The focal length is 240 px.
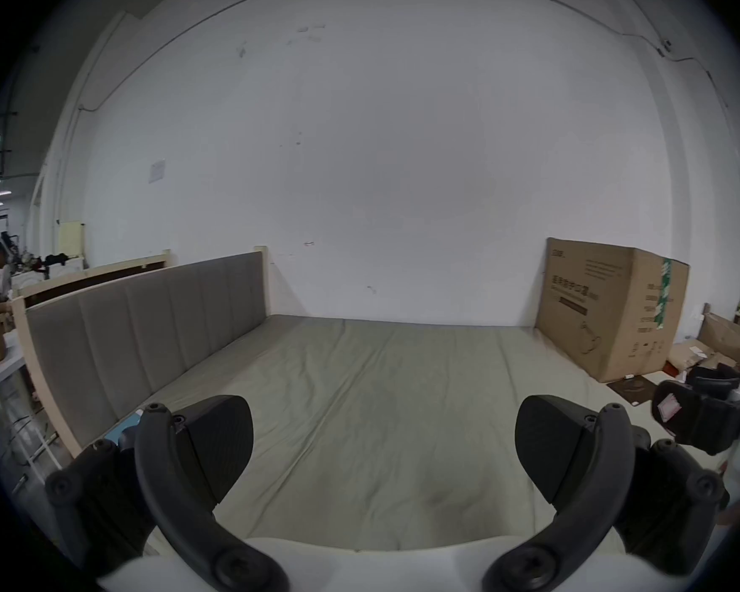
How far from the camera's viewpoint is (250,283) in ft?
3.515

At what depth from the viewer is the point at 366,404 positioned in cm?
60.0

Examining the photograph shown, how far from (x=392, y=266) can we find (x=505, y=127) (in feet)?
3.090

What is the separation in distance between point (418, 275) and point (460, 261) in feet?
0.711

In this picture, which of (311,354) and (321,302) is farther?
(321,302)

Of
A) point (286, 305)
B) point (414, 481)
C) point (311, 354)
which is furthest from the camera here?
point (286, 305)

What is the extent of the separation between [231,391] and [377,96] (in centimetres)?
139.8

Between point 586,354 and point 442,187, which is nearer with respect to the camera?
point 586,354

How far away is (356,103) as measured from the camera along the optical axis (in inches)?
37.74

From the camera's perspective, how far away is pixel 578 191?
2.915 feet

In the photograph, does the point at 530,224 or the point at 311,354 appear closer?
the point at 311,354

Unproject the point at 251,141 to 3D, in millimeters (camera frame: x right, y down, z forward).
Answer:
(-693, -866, 1077)

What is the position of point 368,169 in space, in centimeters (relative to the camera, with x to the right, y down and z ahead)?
(-1.4, -60.7, 104.8)

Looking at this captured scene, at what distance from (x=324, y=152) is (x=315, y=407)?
43.92 inches

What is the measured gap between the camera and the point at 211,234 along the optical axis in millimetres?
1248

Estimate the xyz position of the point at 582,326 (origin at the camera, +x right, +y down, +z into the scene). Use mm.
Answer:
(859, 134, 716)

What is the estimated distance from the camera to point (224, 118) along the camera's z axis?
1.051 m

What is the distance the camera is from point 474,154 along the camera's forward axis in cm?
95.1

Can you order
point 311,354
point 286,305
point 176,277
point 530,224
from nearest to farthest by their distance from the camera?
point 176,277, point 311,354, point 530,224, point 286,305

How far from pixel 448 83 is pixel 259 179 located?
113.1cm

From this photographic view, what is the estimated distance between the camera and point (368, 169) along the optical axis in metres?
1.047

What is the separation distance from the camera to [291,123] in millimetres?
1027

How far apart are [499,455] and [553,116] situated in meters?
1.567
